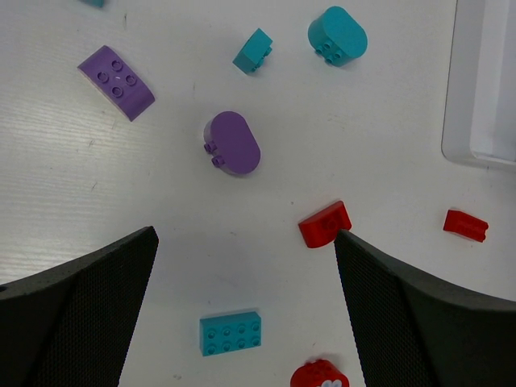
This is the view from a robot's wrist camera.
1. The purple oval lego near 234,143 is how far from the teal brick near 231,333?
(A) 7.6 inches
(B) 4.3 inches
A
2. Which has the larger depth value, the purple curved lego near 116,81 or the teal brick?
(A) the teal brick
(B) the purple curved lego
A
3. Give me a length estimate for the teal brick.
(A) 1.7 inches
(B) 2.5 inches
B
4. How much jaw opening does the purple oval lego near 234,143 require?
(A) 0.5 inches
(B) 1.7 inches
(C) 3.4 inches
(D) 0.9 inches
B
